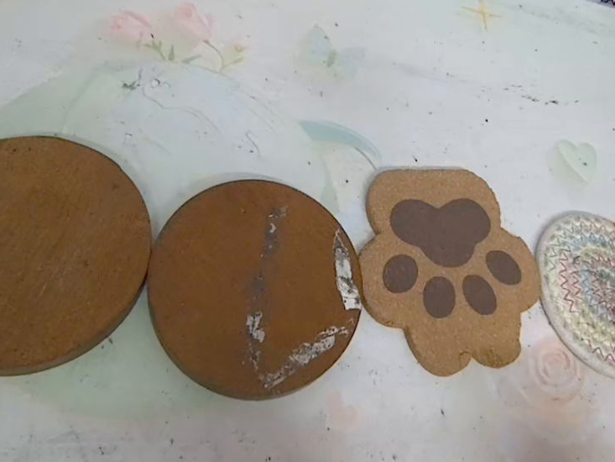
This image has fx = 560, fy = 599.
Taking depth into account, what's the distance between pixel <562, 406> and pixel <352, 437> in mm? Around 128 mm.
How much distance lies between pixel <306, 165> and pixel <589, 322>, point to point in mm? Around 197 mm.
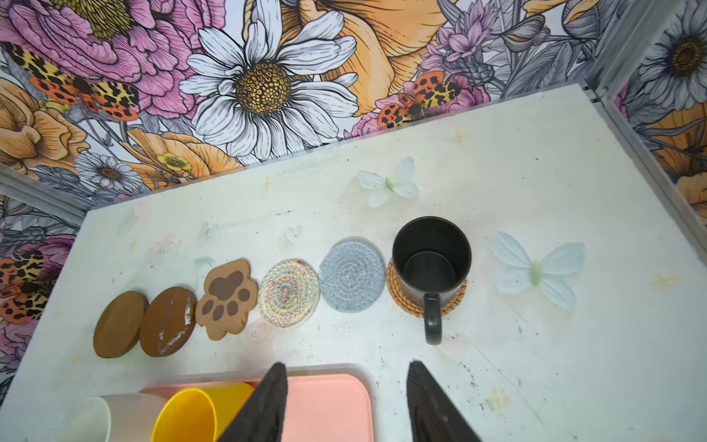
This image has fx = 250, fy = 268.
Taking depth into account, what's the distance between pixel <453, 101> and pixel <529, 348> in mm? Around 404 mm.
How much distance lies between pixel <461, 305> and pixel <329, 122>, point to point in mm? Around 387 mm.
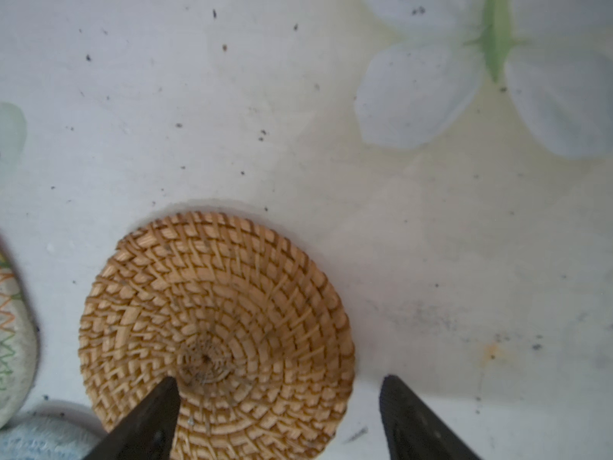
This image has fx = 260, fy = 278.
Taking depth into account, what's the distance between pixel <561, 319> and pixel <63, 96> in mm? Around 198 mm.
How much distance lies between pixel <367, 412> and pixel <46, 299>, point to point in mm? Around 137 mm.
